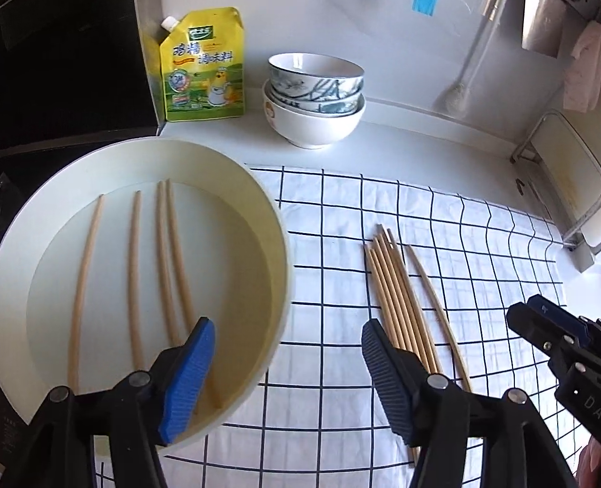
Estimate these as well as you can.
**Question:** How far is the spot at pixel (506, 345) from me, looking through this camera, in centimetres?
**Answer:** 26.9 centimetres.

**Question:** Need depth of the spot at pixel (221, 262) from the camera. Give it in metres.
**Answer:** 0.256 metres.

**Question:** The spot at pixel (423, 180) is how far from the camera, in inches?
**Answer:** 15.5 inches.

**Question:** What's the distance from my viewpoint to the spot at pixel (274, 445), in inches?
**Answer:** 7.8 inches.

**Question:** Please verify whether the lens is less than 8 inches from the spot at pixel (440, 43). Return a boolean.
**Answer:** False

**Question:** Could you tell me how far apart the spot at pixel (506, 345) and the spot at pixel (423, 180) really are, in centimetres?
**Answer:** 25.4 centimetres.

